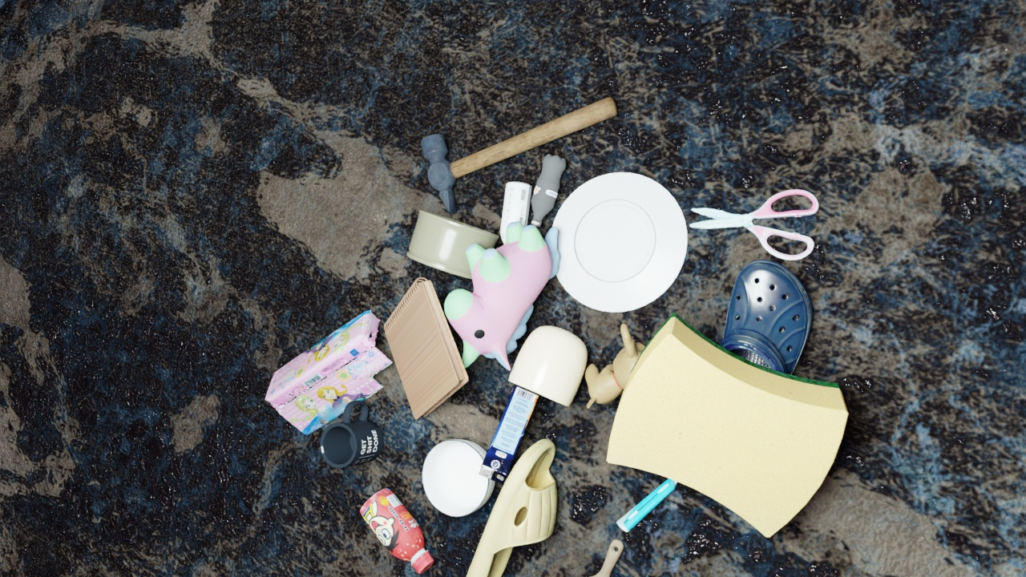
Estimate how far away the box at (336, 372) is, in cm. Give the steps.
Edges: (266, 399), (379, 321)
True span ~ 23.5 cm
Apparent span = sqrt((379 - 266)**2 + (399 - 321)**2) = 137 px
Focal length ~ 740 px
Depth = focal length * true span / apparent span = 740 * 23.5 / 137 = 126.9 cm
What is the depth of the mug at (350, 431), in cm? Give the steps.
Edges: (352, 401), (352, 465)
True span ~ 10.4 cm
Apparent span = 465 - 401 = 64 px
Depth = focal length * true span / apparent span = 740 * 10.4 / 64 = 120.2 cm
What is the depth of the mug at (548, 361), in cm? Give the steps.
Edges: (565, 329), (537, 394)
True span ~ 10.3 cm
Apparent span = sqrt((565 - 537)**2 + (394 - 329)**2) = 71 px
Depth = focal length * true span / apparent span = 740 * 10.3 / 71 = 107.4 cm
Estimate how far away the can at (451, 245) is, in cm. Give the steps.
Edges: (416, 221), (493, 246)
True span ~ 12.5 cm
Apparent span = sqrt((493 - 416)**2 + (246 - 221)**2) = 81 px
Depth = focal length * true span / apparent span = 740 * 12.5 / 81 = 114.2 cm
